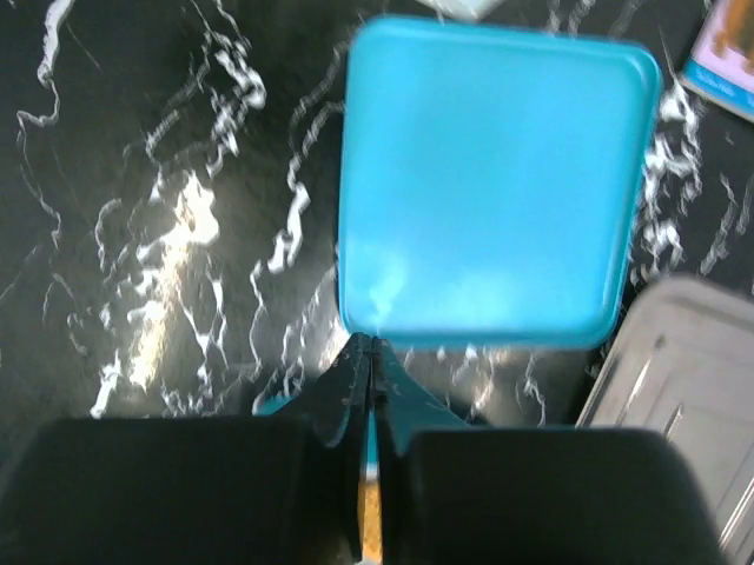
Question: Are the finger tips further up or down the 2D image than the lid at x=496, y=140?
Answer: down

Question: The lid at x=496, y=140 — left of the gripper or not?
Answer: no

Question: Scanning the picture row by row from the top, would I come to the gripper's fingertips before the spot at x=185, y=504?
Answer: yes

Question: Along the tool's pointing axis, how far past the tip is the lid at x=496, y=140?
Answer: 16.2 cm

